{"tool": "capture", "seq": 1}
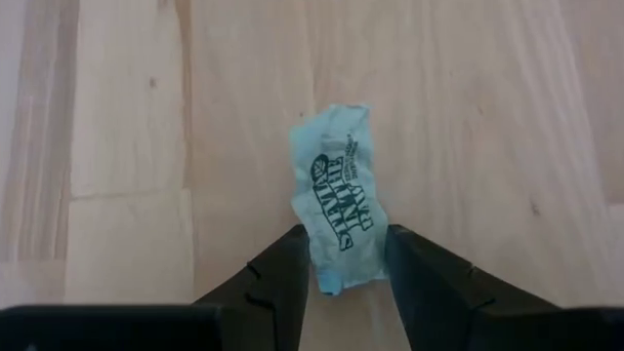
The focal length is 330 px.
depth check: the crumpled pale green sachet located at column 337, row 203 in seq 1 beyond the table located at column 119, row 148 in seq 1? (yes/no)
No.
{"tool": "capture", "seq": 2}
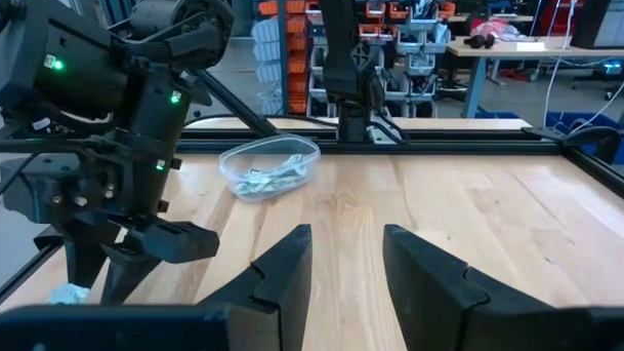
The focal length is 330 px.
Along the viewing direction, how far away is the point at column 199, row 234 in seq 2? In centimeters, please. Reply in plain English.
25.5 centimetres or so.
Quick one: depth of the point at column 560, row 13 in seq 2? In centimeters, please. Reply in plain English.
Around 337.3 centimetres.
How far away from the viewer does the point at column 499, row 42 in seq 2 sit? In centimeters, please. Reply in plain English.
The camera is 207.6 centimetres from the point at column 499, row 42 in seq 2.
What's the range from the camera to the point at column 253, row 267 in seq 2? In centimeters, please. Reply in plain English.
Roughly 7.4 centimetres from the viewpoint.
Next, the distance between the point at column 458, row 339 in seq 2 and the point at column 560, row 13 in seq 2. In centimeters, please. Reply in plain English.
My estimate is 449.1 centimetres.
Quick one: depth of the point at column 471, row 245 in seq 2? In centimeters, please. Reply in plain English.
37.3 centimetres.
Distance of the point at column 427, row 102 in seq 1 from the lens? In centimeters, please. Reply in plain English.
Estimated at 12.2 centimetres.
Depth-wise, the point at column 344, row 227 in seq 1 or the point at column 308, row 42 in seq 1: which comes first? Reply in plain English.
The point at column 344, row 227 in seq 1, it seems.
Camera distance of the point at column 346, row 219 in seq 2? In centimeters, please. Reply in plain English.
Maybe 42.2 centimetres.
